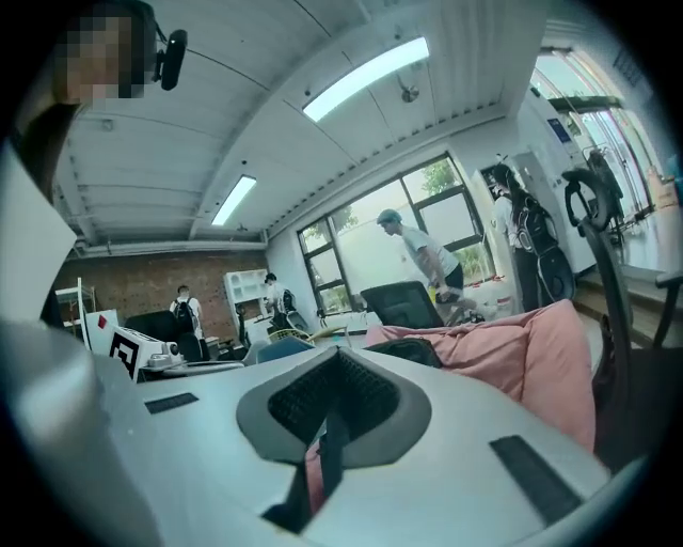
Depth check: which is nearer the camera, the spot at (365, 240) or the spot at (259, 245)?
the spot at (365, 240)
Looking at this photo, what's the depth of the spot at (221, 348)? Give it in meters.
around 2.08 meters
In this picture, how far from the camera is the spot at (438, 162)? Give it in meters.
around 2.22 meters
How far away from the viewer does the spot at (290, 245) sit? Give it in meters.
around 3.75 meters
